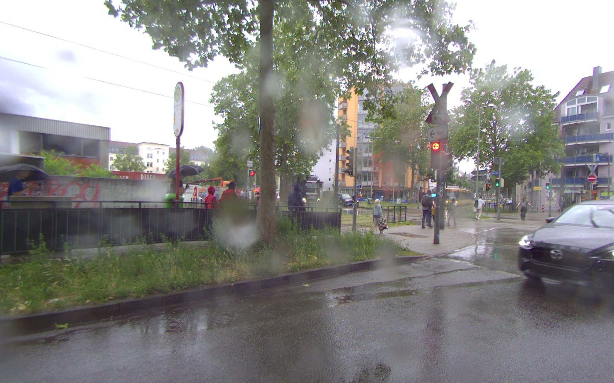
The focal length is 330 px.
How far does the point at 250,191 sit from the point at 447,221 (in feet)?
47.5

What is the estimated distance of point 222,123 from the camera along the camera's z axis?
2677 cm

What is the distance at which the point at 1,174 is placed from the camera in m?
6.03

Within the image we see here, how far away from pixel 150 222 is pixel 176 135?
77.2 inches

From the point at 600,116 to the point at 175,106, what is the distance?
54.9 meters

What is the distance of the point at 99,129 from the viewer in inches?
811

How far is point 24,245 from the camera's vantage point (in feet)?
18.5

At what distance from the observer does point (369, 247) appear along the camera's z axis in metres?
8.11

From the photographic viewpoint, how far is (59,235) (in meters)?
5.94

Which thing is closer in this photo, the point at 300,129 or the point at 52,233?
the point at 52,233

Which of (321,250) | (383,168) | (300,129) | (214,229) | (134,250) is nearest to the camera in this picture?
(134,250)

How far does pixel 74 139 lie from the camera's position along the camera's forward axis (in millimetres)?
23074

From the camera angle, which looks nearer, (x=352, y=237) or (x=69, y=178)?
(x=352, y=237)

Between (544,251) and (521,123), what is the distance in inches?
1654

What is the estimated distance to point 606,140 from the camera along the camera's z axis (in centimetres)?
4260

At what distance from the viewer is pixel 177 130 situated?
23.8 ft

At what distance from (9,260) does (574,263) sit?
367 inches

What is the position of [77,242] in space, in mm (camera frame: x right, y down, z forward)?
(-4190, 904, 6105)

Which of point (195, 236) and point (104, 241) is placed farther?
point (195, 236)

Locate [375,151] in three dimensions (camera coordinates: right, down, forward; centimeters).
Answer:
(1176, -656, 5685)

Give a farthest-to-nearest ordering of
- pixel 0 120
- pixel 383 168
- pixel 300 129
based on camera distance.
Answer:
pixel 383 168, pixel 300 129, pixel 0 120

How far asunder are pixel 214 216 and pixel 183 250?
103cm

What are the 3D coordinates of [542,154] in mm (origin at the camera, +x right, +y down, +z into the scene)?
(25253, -3826, 35628)
